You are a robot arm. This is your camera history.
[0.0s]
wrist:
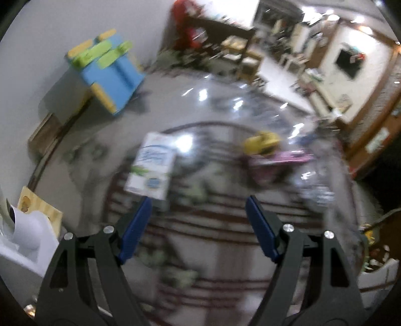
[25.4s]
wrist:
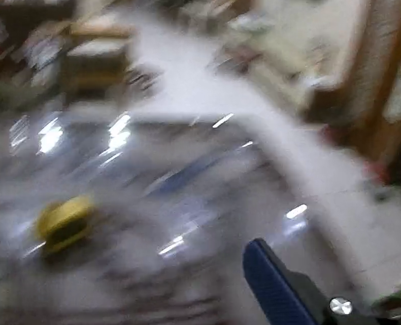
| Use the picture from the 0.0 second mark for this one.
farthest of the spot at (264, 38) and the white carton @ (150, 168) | spot at (264, 38) |
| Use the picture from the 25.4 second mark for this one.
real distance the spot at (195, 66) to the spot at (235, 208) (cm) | 304.2 |
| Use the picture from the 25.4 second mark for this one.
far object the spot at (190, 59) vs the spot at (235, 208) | spot at (190, 59) |
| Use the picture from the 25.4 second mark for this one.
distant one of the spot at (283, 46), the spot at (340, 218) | spot at (283, 46) |
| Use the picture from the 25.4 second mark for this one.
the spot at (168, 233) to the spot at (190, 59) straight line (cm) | 333.4 |
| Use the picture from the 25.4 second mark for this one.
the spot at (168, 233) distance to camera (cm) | 41.3 |
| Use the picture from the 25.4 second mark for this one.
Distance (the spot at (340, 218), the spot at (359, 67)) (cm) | 139.6 |
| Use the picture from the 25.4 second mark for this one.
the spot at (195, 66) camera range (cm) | 331.4 |
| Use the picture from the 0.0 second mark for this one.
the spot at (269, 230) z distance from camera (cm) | 7.3 |
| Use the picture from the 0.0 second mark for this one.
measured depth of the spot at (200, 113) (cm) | 35.8 |
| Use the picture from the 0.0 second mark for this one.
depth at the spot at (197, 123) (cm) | 33.5 |
